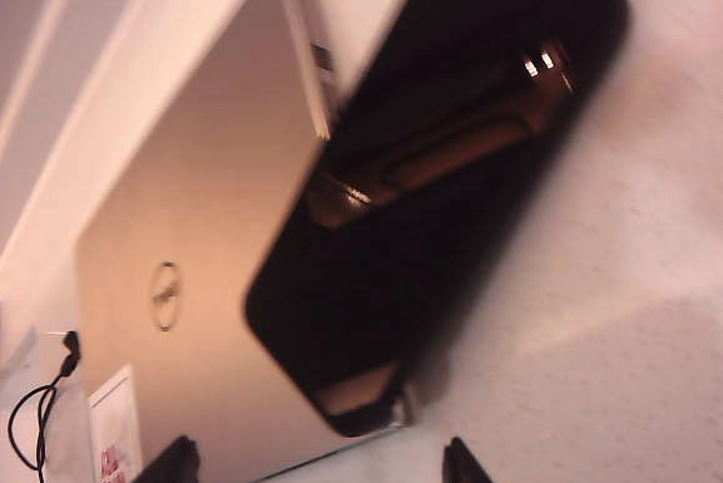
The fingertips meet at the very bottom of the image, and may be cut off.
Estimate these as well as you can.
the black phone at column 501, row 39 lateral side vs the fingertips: Right.
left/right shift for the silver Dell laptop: Left: 11 cm.
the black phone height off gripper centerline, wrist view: Up: 4 cm.
